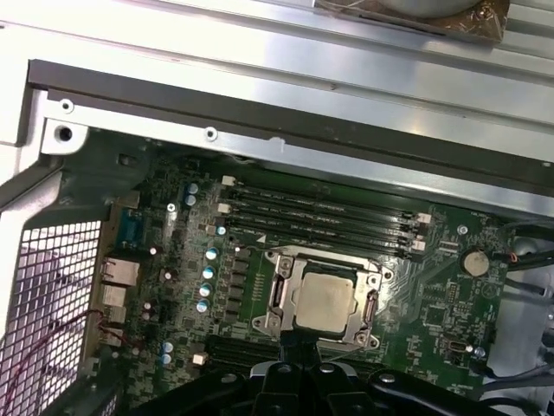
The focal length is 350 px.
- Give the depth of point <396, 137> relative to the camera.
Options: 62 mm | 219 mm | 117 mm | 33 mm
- 117 mm
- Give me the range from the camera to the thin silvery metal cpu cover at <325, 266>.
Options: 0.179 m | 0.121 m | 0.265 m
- 0.265 m
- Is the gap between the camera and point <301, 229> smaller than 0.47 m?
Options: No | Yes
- Yes
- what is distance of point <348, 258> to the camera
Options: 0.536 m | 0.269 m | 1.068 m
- 0.269 m
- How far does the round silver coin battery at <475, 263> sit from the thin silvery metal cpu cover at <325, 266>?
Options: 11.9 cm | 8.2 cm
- 11.9 cm
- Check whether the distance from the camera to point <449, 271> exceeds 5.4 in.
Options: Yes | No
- Yes
